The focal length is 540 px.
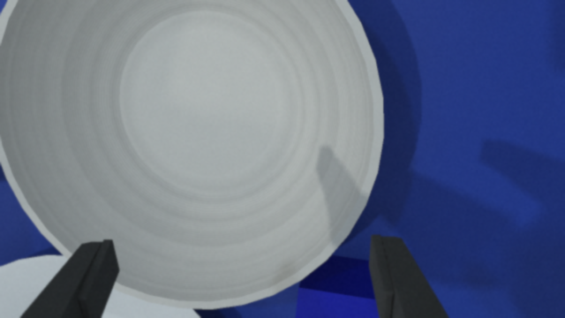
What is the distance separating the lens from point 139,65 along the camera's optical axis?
0.211m

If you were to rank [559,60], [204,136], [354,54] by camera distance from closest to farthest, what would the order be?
[354,54]
[559,60]
[204,136]

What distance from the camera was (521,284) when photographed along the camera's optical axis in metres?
0.213

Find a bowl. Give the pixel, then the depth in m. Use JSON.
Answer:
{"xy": [192, 137], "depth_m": 0.215}

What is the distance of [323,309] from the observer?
0.639ft

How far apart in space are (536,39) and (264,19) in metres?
0.096

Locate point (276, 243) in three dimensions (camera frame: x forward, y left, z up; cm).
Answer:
(19.9, 0.2, -3.1)

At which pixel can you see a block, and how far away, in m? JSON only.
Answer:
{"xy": [337, 291], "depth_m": 0.194}

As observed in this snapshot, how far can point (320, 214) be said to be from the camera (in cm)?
19.0

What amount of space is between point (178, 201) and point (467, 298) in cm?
12.3

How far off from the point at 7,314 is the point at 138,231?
0.086 m

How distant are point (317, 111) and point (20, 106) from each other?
0.350ft

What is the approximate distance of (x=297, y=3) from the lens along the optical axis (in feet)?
0.586

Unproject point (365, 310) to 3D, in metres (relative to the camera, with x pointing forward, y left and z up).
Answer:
(0.192, -0.029, -0.054)

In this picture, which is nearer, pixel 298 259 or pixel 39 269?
pixel 298 259

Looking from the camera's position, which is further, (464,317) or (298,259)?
(464,317)

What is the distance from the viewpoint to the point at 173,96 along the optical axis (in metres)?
0.212

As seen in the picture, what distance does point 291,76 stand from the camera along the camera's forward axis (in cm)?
20.2

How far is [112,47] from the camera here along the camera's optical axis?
206 mm
